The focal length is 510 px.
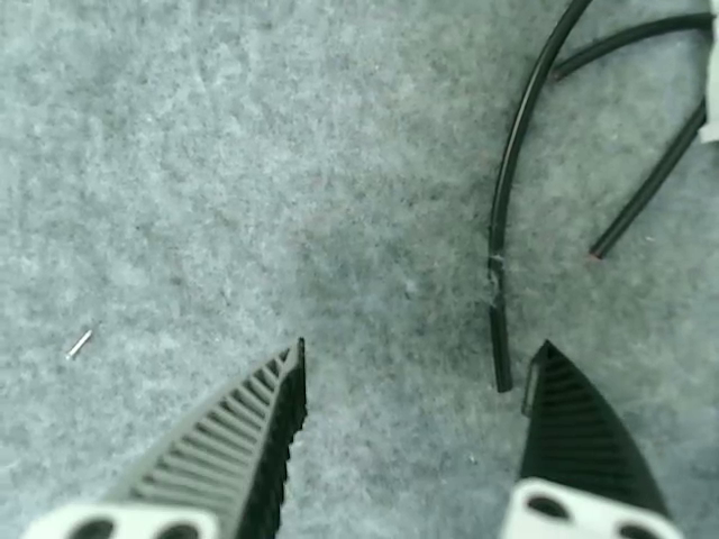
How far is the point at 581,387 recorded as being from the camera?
102 millimetres

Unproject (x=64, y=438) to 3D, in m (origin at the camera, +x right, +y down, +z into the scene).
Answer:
(-0.078, 0.045, 0.136)

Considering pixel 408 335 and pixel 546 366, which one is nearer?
pixel 546 366

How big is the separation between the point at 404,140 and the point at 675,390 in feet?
0.332

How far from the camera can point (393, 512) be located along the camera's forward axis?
14.1cm

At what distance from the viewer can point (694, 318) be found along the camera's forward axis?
139mm

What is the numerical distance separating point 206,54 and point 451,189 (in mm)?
70

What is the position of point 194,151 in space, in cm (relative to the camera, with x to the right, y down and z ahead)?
(-4.1, -2.9, 12.8)

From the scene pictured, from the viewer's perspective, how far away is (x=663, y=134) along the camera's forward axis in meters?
0.132

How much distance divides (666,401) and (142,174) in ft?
0.501

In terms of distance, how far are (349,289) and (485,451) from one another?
0.059m

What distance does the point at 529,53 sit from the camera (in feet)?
0.422

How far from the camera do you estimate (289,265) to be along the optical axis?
132mm

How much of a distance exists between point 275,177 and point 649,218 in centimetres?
9.9

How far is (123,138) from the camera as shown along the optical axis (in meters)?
0.128

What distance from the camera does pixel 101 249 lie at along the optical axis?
0.428 ft

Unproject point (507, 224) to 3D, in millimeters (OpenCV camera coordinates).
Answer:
(39, -12, 133)

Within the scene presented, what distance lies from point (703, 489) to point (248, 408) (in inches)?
5.24

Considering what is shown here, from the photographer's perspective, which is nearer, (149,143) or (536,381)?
(536,381)

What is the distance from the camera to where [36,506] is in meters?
0.137

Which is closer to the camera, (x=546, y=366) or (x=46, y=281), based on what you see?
(x=546, y=366)
